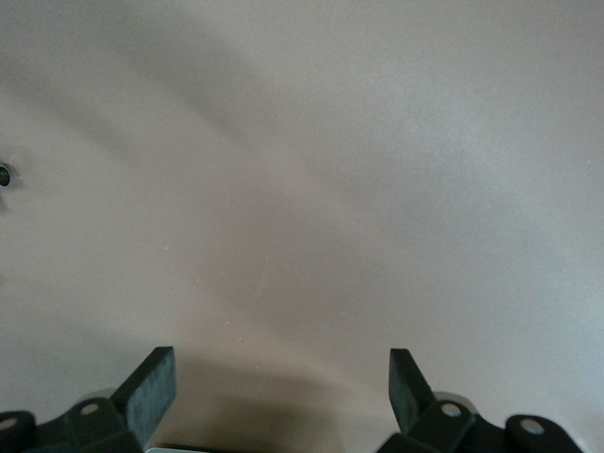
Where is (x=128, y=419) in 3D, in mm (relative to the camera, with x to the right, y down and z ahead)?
(-55, 59, 113)

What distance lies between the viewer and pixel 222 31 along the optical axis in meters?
0.237

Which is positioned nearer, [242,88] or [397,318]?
[242,88]

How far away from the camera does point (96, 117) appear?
0.852 ft

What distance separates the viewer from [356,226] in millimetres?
320

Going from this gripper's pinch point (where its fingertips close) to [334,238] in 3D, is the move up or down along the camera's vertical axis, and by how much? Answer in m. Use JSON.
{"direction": "up", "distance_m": 0.055}

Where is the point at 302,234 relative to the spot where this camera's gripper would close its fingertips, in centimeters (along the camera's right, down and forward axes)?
(0.8, -5.9, 15.6)

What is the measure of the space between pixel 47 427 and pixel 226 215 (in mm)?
214

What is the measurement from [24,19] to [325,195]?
230 millimetres

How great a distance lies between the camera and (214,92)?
0.841 ft

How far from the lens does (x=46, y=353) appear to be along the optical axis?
0.375 metres

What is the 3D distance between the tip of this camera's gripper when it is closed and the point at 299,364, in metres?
0.259

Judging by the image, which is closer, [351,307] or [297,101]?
[297,101]

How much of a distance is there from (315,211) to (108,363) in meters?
0.282

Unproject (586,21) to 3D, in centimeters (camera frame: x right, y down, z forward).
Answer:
(19.1, -14.2, 24.8)

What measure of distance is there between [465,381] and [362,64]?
38.8 cm

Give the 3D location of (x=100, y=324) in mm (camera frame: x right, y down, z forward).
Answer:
(-202, 93, 359)

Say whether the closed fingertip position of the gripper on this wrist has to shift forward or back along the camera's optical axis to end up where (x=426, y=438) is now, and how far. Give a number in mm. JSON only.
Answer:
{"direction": "back", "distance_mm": 75}

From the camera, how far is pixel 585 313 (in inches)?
15.57

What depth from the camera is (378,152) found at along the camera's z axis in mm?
286

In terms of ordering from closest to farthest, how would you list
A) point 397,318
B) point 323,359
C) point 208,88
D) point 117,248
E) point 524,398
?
point 208,88 < point 117,248 < point 397,318 < point 323,359 < point 524,398

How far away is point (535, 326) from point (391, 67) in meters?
0.327

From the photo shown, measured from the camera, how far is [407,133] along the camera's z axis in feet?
0.918

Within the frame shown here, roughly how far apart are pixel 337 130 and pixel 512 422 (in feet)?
0.721

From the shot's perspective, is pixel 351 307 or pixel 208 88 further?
pixel 351 307

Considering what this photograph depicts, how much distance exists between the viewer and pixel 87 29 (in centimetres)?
23.2

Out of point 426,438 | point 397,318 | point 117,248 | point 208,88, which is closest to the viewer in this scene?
point 426,438
